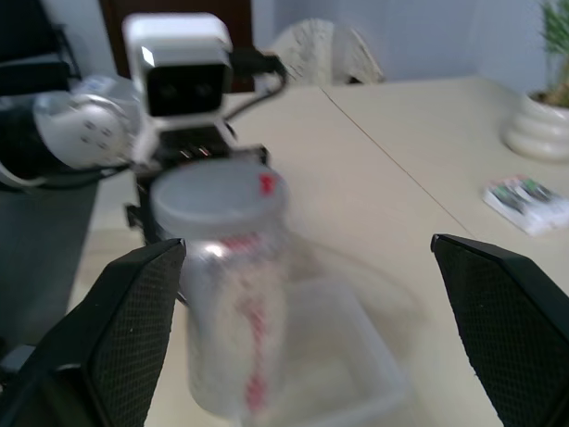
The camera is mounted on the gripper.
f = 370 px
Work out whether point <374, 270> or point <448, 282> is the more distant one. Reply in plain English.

Seen from the camera, of point <374, 270> and point <448, 282> the further one is point <374, 270>.

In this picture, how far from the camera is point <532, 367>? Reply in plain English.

Point <532, 367> lies at roughly 6.4 cm from the camera.

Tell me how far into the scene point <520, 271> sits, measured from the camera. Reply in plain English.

Point <520, 271> has a depth from the camera of 7.2 cm.

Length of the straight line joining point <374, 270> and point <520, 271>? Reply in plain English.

Going straight from point <374, 270> to point <520, 271> covers 29.7 cm.

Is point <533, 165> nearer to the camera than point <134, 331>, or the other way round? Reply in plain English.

Depth-wise, of point <134, 331> and point <533, 165>, the nearer is point <134, 331>.

